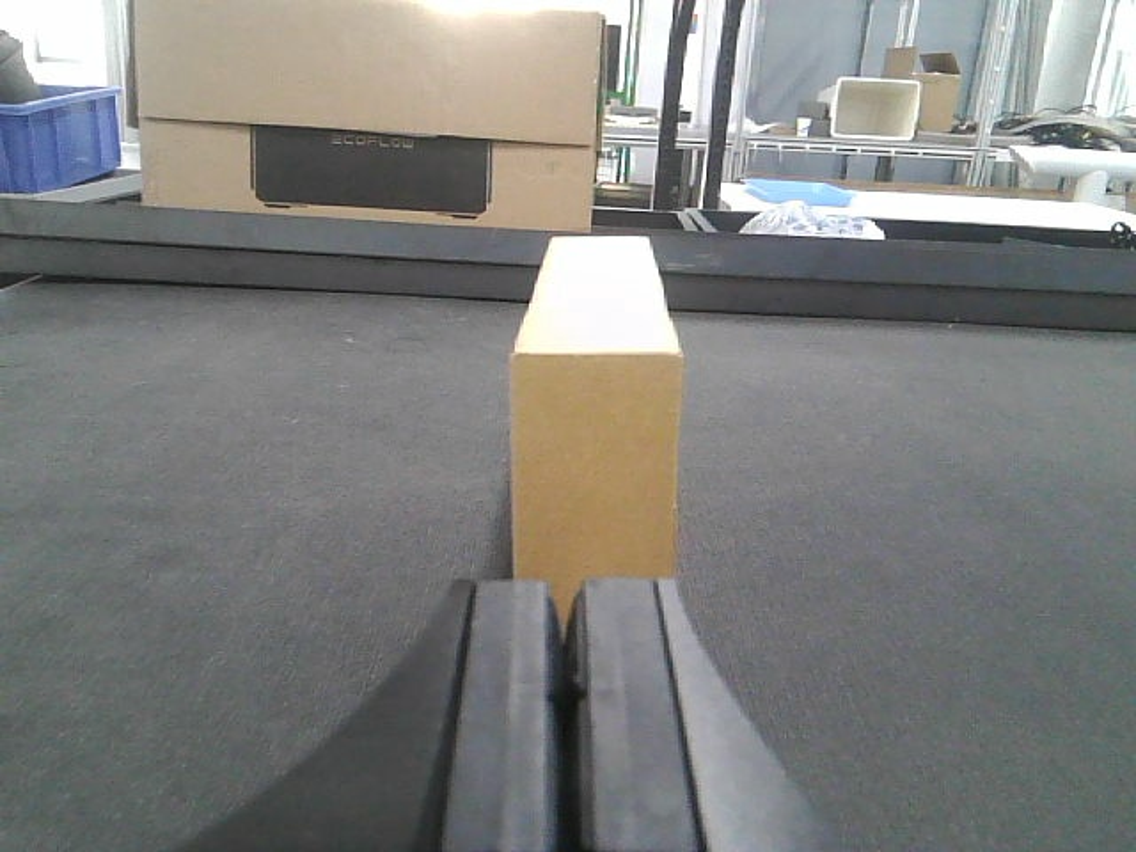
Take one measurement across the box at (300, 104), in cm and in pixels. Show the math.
Actual size ≈ 47.7 cm
Edge pixels: (141, 95), (596, 121)
Size in pixels = √((596 − 141)² + (121 − 95)²) = 456 px
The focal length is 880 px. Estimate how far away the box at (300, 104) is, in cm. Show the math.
Depth = focal length × actual size ÷ size in pixels = 880 × 47.7 ÷ 456 = 92.1 cm
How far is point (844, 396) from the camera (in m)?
0.720
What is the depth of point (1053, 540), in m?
0.502
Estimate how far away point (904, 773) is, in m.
0.323
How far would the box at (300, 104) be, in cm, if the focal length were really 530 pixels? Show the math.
Depth = focal length × actual size ÷ size in pixels = 530 × 47.7 ÷ 456 = 55.4 cm
